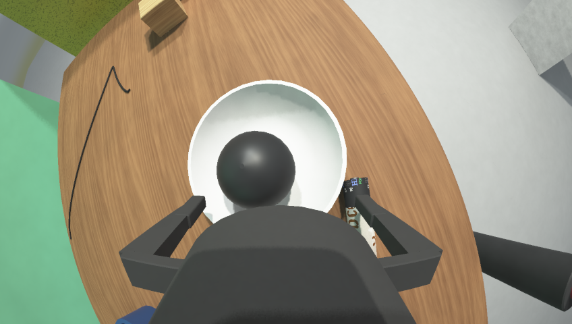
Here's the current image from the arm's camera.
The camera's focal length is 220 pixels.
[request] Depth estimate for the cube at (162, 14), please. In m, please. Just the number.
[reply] 0.212
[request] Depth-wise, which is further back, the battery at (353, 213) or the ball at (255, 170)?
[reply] battery
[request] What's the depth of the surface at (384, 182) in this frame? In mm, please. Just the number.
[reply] 176
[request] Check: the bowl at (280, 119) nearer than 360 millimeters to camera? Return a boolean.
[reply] True
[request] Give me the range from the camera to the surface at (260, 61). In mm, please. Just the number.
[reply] 210
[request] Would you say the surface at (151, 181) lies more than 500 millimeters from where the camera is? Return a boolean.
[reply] False
